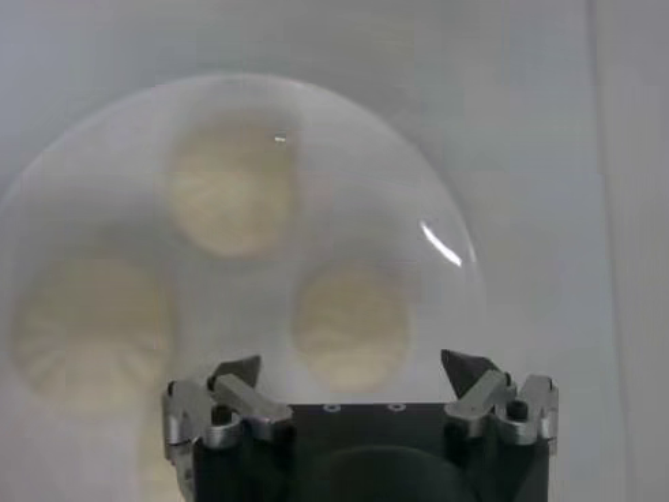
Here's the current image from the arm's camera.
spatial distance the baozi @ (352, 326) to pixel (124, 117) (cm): 19.5
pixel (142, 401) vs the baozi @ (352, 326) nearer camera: pixel (142, 401)
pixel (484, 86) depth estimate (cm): 38.1
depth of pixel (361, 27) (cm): 34.5
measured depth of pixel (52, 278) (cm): 24.7
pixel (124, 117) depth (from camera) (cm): 25.8
